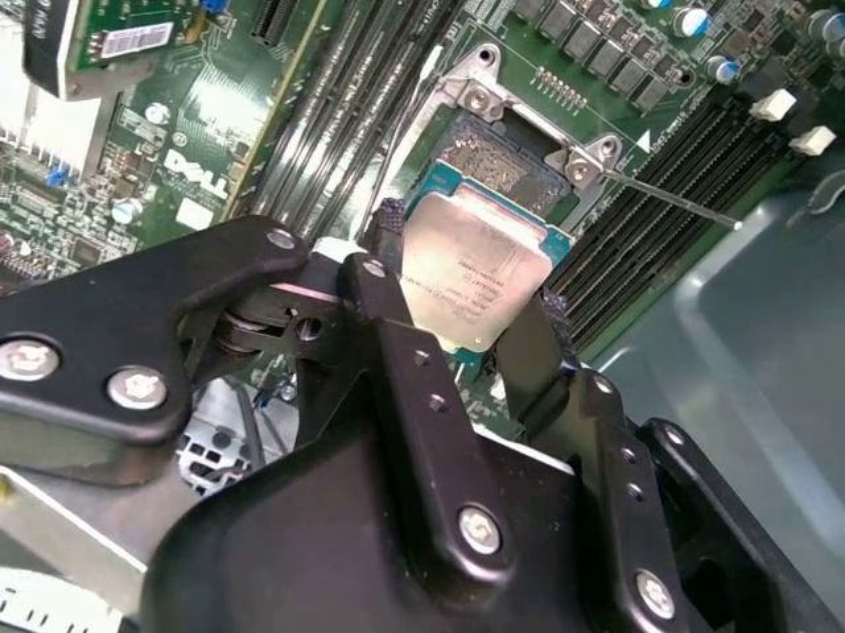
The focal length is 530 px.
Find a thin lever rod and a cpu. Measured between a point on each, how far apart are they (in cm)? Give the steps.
Thin lever rod: pixel (674, 198), depth ~ 15.2 cm
Cpu: pixel (482, 264), depth ~ 14.3 cm
Offset in the image plane ~ 6.0 cm
Depth offset = 15.2 - 14.3 = 0.9 cm
Distance = sqrt(offset in the image plane**2 + depth offset**2) = sqrt(6.0**2 + 0.9**2) = 6.1 cm
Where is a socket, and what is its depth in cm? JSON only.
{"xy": [508, 164], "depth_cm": 19.8}
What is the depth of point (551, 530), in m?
0.077
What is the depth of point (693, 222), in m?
0.204
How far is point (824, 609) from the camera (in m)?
0.084
